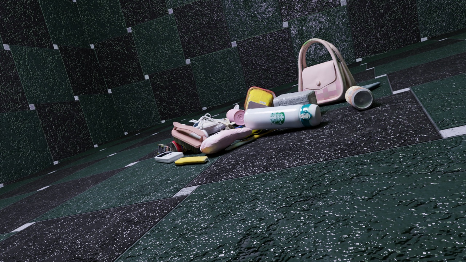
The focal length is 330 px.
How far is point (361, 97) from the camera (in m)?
0.911
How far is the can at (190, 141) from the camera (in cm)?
119.9
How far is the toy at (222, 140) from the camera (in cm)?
99.5
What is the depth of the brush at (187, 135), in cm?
112.0
